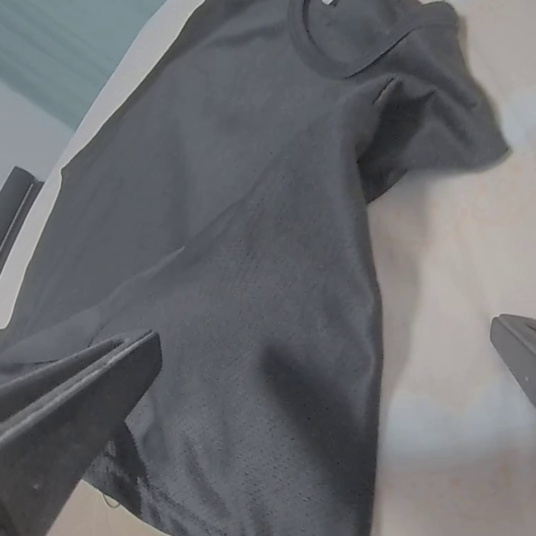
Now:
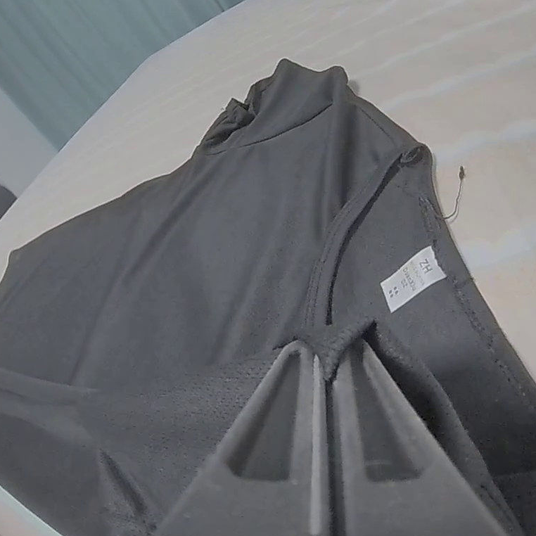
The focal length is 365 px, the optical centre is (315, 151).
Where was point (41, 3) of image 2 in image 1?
[34, 2]
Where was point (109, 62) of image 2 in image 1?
[113, 41]
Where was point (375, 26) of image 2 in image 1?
out of view
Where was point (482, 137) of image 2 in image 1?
out of view
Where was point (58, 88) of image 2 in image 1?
[72, 79]
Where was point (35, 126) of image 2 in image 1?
[59, 121]
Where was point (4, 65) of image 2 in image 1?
[15, 71]
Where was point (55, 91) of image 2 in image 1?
[70, 83]
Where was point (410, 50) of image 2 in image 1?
out of view
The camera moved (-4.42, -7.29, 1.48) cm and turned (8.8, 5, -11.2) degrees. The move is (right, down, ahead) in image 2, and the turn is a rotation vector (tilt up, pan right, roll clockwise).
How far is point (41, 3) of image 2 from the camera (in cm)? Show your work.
In image 1: (34, 2)
Lens distortion: too large to triangulate
Estimated depth ≈ 160.9 cm
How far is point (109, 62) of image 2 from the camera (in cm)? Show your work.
In image 1: (113, 41)
Lens distortion: too large to triangulate
Estimated depth ≈ 183.7 cm
